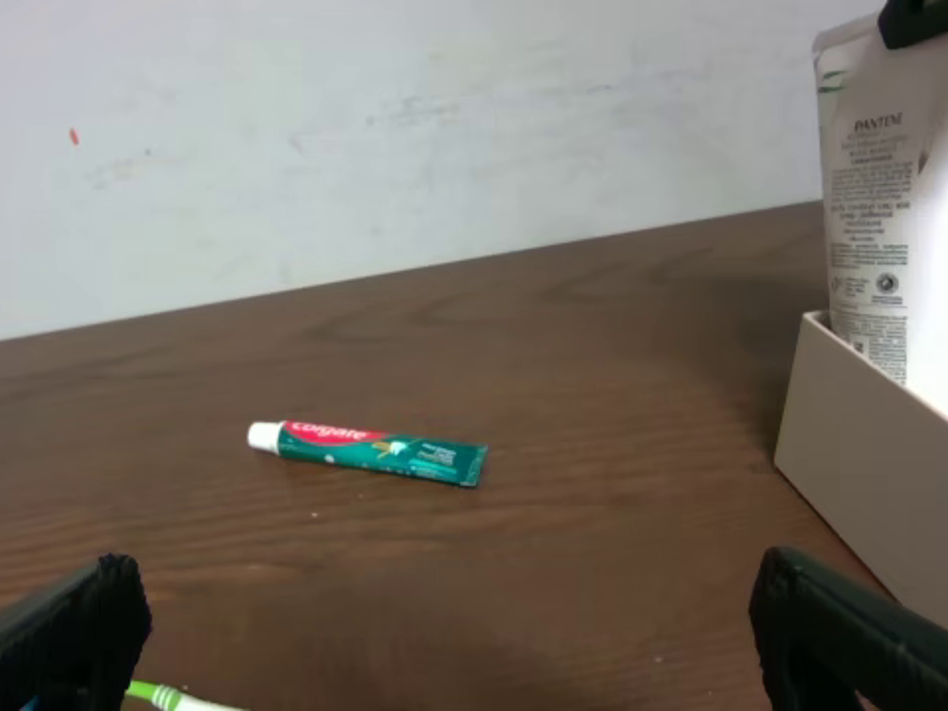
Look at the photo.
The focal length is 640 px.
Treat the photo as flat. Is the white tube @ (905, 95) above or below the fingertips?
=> Above.
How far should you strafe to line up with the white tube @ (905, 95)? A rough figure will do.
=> Right 17 cm.
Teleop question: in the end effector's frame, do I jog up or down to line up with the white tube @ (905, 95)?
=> Up.
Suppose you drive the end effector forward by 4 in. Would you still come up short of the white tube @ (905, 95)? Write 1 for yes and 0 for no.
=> 1
